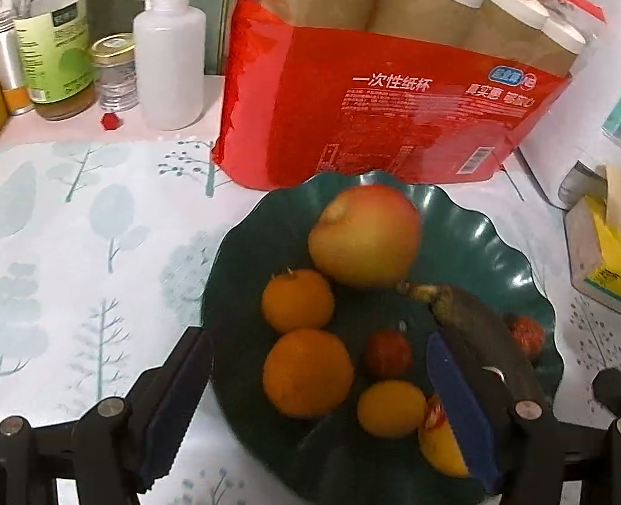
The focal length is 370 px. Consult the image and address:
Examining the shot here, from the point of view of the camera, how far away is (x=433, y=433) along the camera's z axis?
0.17 m

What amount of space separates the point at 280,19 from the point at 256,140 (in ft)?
0.31

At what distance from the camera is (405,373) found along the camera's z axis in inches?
8.48

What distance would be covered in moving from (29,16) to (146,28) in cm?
12.3

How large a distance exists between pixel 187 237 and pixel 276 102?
111 millimetres

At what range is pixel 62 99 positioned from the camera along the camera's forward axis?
10.97 inches

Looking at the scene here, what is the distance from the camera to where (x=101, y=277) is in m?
0.22

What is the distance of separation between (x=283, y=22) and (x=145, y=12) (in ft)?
0.54

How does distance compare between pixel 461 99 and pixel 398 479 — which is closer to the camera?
pixel 398 479

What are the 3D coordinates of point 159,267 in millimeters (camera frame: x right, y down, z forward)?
(-100, 10, 234)

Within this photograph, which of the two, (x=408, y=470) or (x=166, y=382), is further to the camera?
(x=408, y=470)

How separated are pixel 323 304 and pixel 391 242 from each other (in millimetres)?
52

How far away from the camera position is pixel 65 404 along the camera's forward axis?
0.551ft

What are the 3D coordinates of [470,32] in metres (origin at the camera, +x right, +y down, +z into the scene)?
(0.103, -0.141, 0.194)

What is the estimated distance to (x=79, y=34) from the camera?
250 millimetres

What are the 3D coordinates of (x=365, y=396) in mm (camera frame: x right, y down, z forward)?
(28, 76, 185)

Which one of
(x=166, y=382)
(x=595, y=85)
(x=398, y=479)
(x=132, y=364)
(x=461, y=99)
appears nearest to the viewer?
(x=166, y=382)

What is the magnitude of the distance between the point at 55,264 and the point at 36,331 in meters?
0.05

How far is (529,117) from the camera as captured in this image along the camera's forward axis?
10.37 inches

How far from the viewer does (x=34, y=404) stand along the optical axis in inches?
6.36

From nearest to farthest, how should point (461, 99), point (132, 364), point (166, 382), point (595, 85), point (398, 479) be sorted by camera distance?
point (166, 382)
point (398, 479)
point (132, 364)
point (461, 99)
point (595, 85)

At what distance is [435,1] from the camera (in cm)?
16.6

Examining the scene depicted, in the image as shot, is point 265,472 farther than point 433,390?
No
